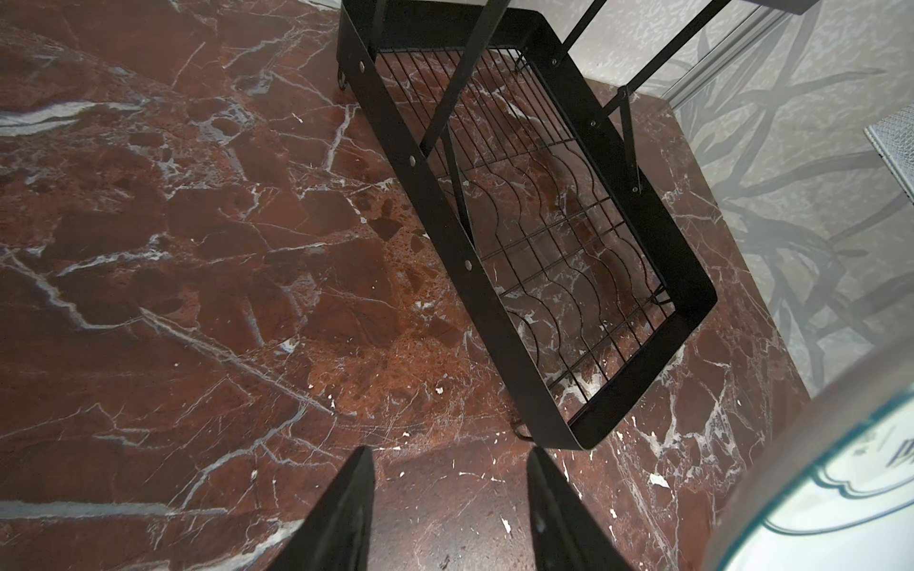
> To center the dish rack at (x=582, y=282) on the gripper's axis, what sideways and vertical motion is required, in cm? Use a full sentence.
In gripper coordinates, pointing the fingers straight at the dish rack at (x=582, y=282) calls for a shift of 15.5 centimeters right and 8.6 centimeters down.
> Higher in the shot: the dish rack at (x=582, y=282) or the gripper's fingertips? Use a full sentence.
The dish rack at (x=582, y=282) is higher in the shot.
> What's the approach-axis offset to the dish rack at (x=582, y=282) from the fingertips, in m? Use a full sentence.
The approach depth from the fingertips to the dish rack at (x=582, y=282) is about 0.286 meters.
